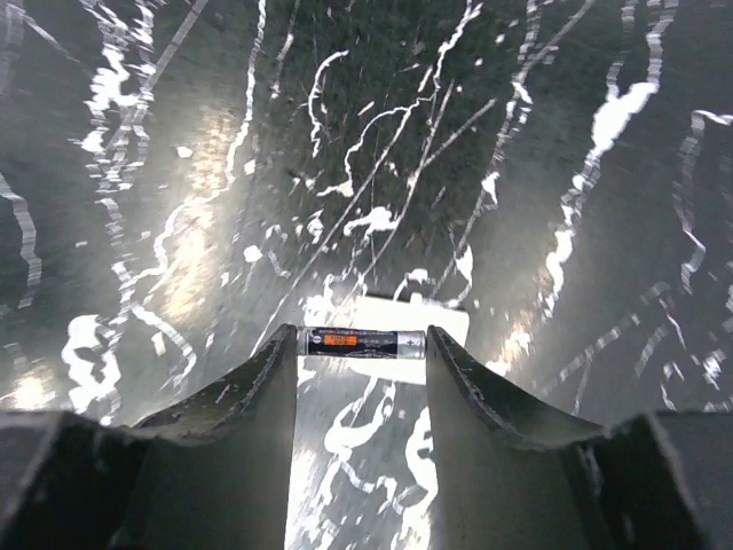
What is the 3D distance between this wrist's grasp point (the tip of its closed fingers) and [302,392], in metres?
0.080

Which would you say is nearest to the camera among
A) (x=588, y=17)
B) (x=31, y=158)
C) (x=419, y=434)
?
(x=588, y=17)

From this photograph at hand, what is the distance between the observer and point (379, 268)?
0.193 m

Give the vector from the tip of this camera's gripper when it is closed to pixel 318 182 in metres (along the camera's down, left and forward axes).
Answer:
(-0.059, 0.019, 0.033)

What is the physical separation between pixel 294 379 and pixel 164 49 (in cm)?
13.3

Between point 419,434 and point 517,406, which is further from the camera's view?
point 419,434

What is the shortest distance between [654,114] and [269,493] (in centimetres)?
18.5

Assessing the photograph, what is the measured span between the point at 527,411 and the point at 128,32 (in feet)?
0.612

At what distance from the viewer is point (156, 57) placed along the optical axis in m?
0.168

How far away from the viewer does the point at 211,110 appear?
174 mm

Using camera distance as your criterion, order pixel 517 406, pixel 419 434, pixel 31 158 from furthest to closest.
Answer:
1. pixel 419 434
2. pixel 31 158
3. pixel 517 406

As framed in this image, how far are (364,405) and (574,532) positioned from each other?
17.1 cm

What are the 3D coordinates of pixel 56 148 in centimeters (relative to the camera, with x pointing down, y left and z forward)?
(-5.3, 12.8, 18.0)

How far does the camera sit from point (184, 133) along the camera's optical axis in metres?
0.177

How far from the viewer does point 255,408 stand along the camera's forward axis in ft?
0.274

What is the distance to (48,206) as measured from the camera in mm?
188

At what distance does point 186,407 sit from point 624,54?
0.185 m

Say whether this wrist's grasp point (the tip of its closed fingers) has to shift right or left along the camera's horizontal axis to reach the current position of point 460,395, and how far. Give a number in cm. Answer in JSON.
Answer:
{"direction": "right", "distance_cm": 2.0}

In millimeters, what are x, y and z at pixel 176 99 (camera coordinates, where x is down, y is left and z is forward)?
(-70, 75, 173)

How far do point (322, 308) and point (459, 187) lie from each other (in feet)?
0.258

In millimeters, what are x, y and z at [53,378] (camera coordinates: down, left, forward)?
(48, 155, 217)

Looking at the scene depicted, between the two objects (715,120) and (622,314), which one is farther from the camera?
(622,314)

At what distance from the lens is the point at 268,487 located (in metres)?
0.095

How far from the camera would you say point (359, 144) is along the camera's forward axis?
6.95 inches

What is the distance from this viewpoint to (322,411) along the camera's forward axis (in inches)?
8.59

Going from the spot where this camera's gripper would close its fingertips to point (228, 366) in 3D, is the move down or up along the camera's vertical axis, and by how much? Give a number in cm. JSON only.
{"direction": "down", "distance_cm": 2.1}

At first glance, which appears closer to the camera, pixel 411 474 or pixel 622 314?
pixel 622 314
